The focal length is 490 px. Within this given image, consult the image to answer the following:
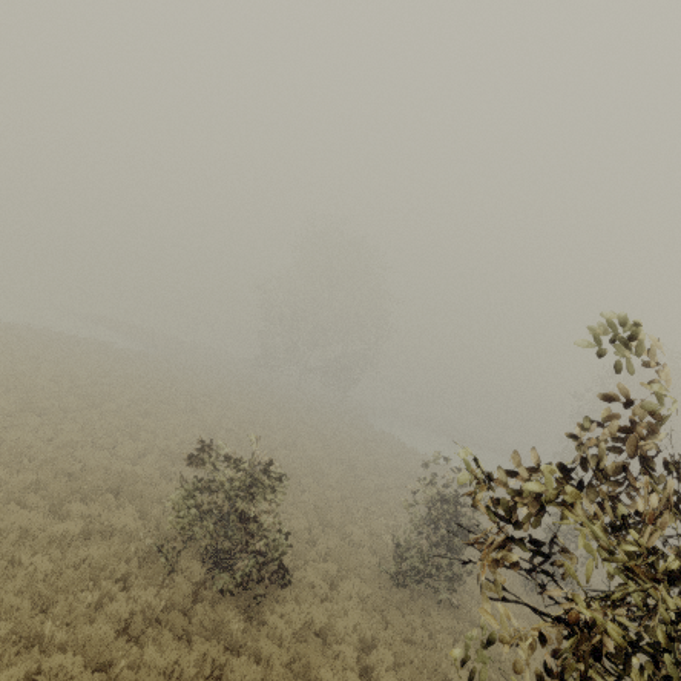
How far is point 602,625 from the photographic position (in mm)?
2365

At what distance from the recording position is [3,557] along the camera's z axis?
9963mm

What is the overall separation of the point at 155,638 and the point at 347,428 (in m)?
30.9

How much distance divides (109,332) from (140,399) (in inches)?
1118

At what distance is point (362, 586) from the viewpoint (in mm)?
13406

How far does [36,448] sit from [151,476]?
10.6 feet

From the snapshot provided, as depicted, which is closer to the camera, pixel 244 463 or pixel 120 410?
pixel 244 463

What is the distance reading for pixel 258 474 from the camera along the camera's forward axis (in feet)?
39.0

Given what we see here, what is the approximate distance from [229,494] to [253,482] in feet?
3.25

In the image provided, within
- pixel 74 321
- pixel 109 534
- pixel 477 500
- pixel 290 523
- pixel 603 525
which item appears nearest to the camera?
pixel 603 525

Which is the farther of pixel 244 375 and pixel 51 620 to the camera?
pixel 244 375

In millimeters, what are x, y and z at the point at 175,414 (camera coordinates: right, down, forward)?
(-7421, 3229, 23205)

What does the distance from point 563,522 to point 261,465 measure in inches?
375

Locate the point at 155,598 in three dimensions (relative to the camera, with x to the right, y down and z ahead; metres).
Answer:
(-3.54, 4.91, 10.37)

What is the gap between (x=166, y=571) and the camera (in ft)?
35.1

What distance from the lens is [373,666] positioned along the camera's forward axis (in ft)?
36.0

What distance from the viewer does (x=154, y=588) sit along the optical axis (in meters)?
10.6

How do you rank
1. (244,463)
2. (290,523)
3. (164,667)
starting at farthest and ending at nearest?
(290,523) → (244,463) → (164,667)

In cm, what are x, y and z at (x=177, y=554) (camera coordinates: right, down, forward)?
(-335, 435, 1097)

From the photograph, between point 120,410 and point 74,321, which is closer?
point 120,410

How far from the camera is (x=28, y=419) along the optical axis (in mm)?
16968

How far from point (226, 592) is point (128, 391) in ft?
54.3

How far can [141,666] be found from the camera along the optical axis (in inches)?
323
